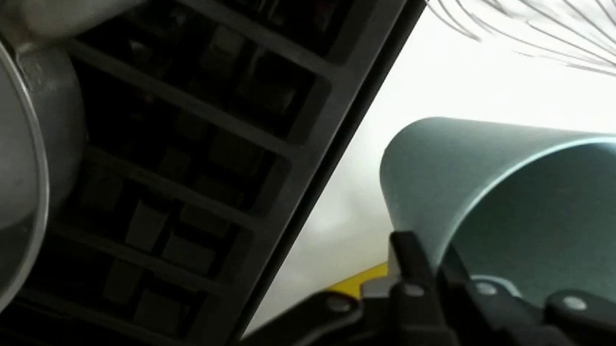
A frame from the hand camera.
What's the camera's distance to the spot at pixel (518, 273) (m)? Leave out the unit.
0.214
Guess how far the spot at pixel (215, 8) is from the lens. [m] Leave out the unit.
0.284
Please estimate how far the spot at pixel (67, 21) lies from the spot at pixel (386, 82). [m] Leave out the unit.
0.194
Report the depth value at the spot at pixel (588, 208). [m] Leave out the unit.
0.193
From where this photo was taken, how far away is the spot at pixel (386, 82) (m)? Leave out the unit.
0.340
depth of the spot at pixel (560, 24)
[m] Leave out the unit.
0.323
